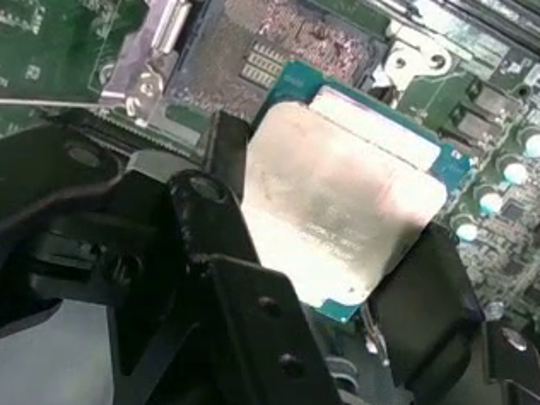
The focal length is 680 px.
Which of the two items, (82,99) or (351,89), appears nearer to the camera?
(351,89)

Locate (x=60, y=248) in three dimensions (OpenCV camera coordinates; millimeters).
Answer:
(-33, 7, 106)

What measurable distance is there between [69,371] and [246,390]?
155 mm

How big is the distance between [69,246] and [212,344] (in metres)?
0.034

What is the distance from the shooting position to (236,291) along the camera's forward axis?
8.8 cm

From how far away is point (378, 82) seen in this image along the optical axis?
231 mm

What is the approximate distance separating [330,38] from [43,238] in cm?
14.3

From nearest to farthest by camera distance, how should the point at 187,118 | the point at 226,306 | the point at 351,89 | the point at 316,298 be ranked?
the point at 226,306, the point at 351,89, the point at 316,298, the point at 187,118

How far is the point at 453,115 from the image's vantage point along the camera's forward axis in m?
0.237

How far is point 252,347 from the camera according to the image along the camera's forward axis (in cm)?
7.9

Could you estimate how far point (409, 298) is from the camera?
147mm

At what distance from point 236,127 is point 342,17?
91 millimetres

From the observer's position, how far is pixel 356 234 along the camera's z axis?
0.153 m

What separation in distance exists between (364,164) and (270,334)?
0.068 m

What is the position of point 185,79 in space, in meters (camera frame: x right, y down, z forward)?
(-0.028, -0.041, 0.231)

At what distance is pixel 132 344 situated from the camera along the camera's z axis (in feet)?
0.356

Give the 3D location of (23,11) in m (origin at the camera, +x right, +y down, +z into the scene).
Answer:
(-0.081, -0.063, 0.226)

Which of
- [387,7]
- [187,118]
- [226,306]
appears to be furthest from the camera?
[187,118]

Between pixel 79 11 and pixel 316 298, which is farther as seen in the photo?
pixel 79 11

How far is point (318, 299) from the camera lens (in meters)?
0.163

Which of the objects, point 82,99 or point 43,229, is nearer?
point 43,229

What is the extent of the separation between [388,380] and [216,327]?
221 mm

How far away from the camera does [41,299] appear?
0.103 meters
